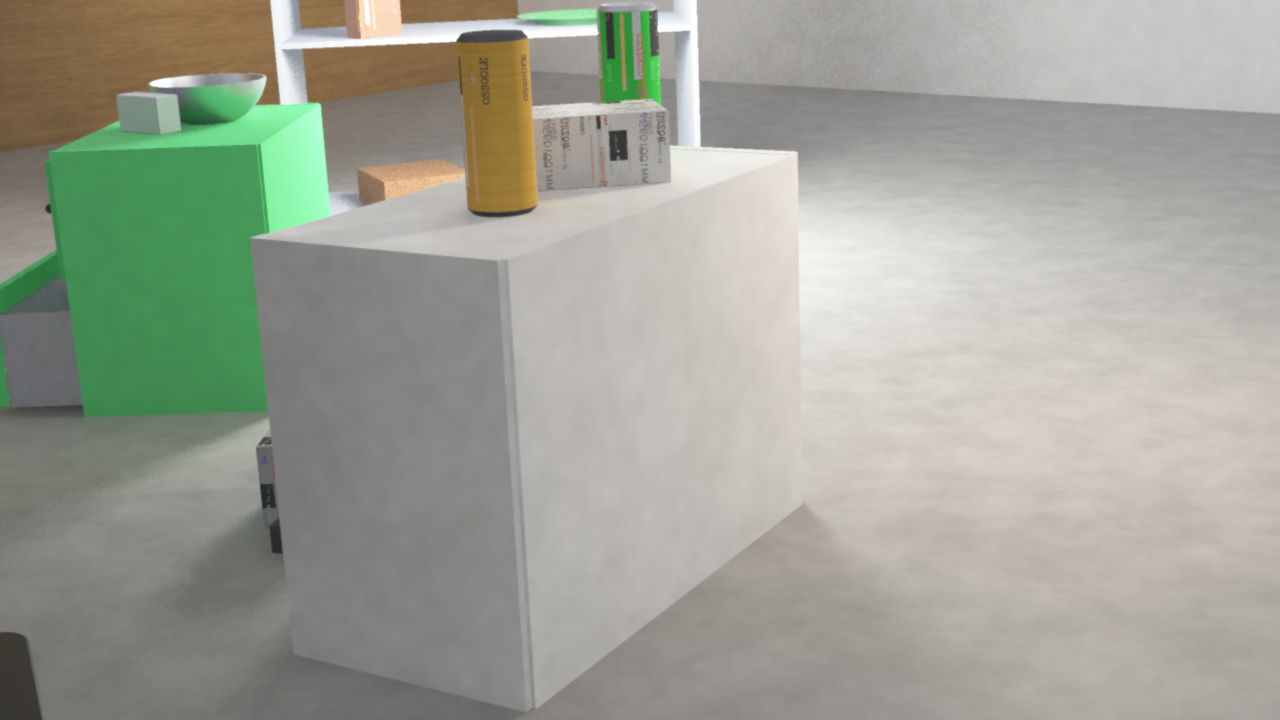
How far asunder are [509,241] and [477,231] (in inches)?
1.86

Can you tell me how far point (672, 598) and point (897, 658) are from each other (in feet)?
0.659

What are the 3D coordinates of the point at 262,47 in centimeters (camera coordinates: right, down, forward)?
(-101.1, -83.7, 455.2)

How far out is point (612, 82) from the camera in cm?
146.8

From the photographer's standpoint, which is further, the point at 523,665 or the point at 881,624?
the point at 881,624

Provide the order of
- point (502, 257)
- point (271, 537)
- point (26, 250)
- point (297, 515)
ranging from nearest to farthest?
point (502, 257), point (297, 515), point (271, 537), point (26, 250)

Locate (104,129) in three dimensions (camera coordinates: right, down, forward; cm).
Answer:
(-63.8, -27.5, 202.4)

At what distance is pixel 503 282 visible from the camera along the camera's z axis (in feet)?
3.698

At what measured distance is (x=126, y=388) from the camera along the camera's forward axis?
1929 millimetres

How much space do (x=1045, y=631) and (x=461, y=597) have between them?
1.472 ft

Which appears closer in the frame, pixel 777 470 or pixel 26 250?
pixel 777 470

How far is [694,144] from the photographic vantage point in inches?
117.79

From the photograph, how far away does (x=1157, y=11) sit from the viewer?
12.917ft

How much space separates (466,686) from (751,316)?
16.26 inches

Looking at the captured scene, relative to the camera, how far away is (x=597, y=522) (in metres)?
1.260

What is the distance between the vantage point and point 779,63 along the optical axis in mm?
4664

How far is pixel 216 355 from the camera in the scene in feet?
6.290
